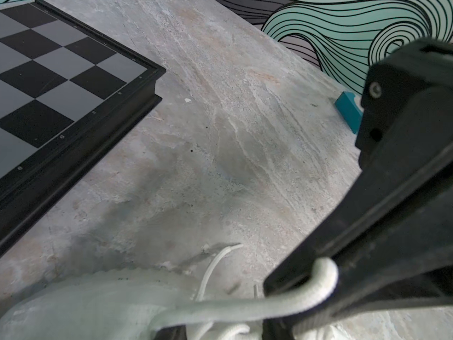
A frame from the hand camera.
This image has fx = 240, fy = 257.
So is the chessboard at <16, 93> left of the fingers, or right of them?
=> left
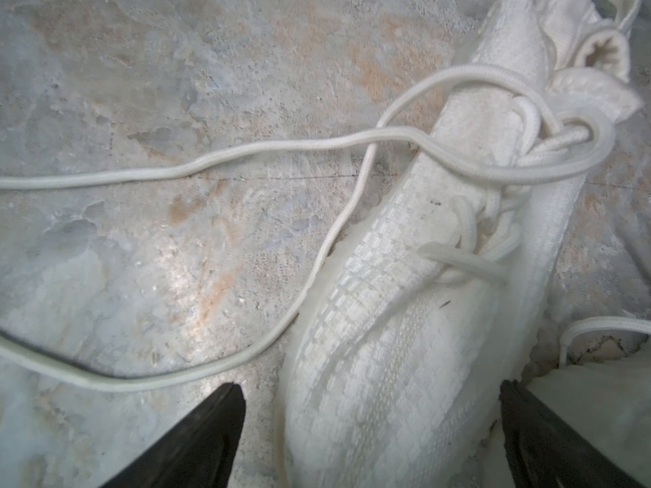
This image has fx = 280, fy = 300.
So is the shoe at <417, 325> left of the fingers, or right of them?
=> right
